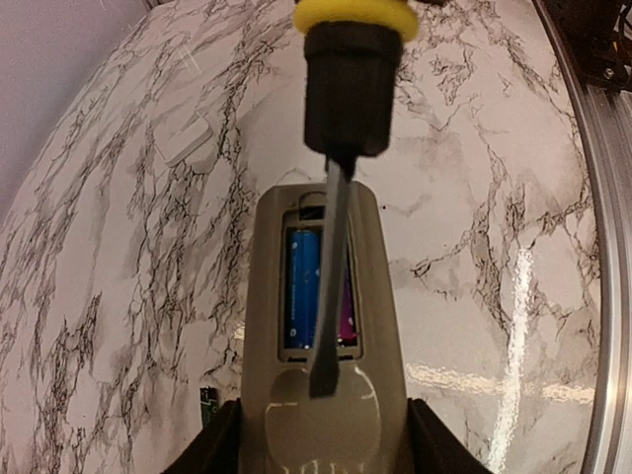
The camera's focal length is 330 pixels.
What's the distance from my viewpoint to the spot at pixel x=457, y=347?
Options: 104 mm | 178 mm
178 mm
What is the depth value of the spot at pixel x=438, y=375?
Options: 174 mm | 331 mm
174 mm
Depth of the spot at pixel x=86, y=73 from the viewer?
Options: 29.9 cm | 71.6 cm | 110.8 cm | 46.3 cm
46.3 cm
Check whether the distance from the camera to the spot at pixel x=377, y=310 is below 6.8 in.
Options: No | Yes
Yes
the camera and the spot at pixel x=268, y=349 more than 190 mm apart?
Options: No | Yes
No
